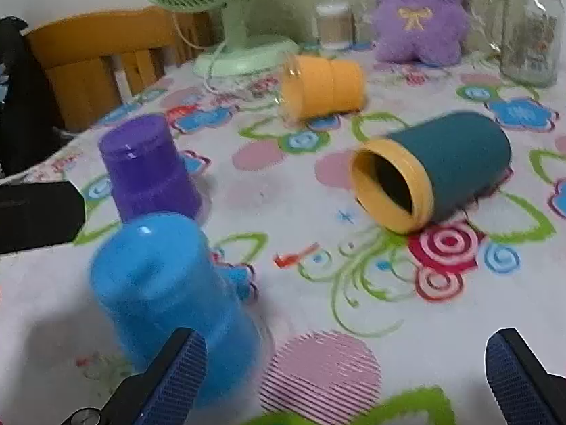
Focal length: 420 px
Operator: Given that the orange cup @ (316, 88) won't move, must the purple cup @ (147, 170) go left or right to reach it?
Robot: Right
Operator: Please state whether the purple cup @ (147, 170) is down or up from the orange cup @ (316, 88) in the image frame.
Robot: Down
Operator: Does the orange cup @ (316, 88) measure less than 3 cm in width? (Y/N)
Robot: N
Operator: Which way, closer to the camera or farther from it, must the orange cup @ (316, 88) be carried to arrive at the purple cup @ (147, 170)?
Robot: Closer
